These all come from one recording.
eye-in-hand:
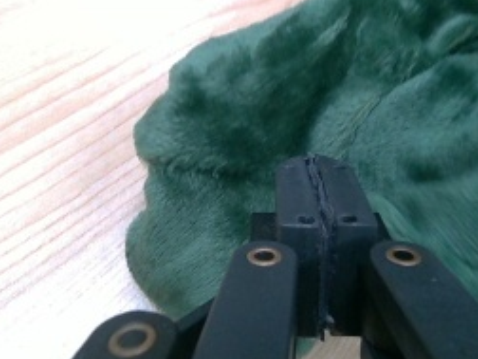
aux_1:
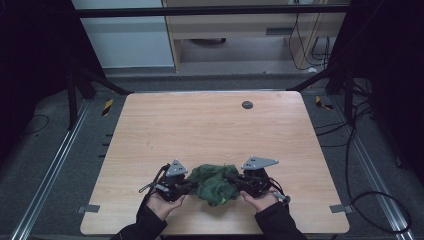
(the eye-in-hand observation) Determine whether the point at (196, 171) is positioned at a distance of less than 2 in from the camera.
nope

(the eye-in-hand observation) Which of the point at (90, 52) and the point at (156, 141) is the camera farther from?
the point at (90, 52)

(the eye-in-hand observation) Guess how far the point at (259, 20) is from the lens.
8.7 in

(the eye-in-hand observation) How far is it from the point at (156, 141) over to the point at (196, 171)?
0.7 in

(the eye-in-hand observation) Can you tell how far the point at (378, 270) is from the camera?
2.6 in

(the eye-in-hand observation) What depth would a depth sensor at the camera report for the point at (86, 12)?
8.4 in

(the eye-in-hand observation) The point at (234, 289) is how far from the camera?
2.5 in

